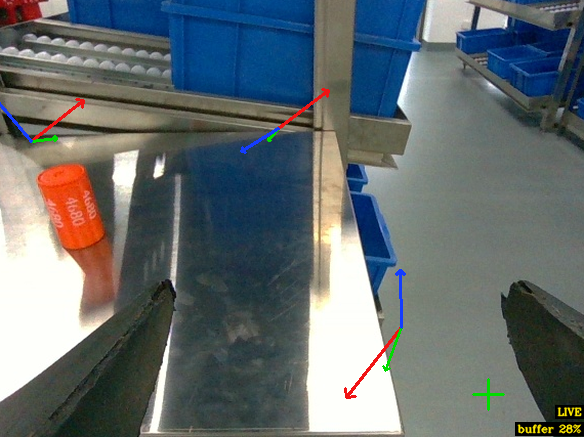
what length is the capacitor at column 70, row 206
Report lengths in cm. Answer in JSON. {"answer_cm": 9.4}
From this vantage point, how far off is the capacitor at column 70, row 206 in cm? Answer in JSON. {"answer_cm": 42.4}
